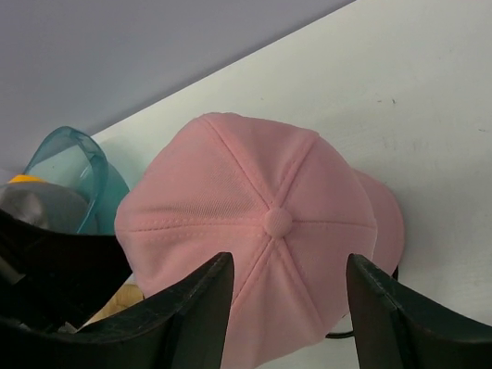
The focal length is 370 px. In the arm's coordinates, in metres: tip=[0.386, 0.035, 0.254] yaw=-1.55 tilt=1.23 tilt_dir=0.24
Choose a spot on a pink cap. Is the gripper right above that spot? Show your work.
Pink cap: pixel (259, 191)
Going straight down, the gripper lands at: (335, 270)
Error right in the image ≈ -0.025 m
Error up in the image ≈ 0.038 m
Image right, in the arm's axes = (cos(yaw), sin(yaw)) = (cos(-1.55), sin(-1.55)) = (0.021, -1.000)
Image up, in the arm's axes = (-sin(yaw), cos(yaw)) = (1.000, 0.021)
Move = error right · image right + error up · image up = -0.025 · (0.021, -1.000) + 0.038 · (1.000, 0.021) = (0.037, 0.026) m
Goal = tip + move = (0.386, 0.035) + (0.037, 0.026) = (0.423, 0.061) m
Distance to move = √(0.037² + 0.026²) = 0.045 m
Lined up (within 0.02 m)? 0.045 ≥ 0.02, so no
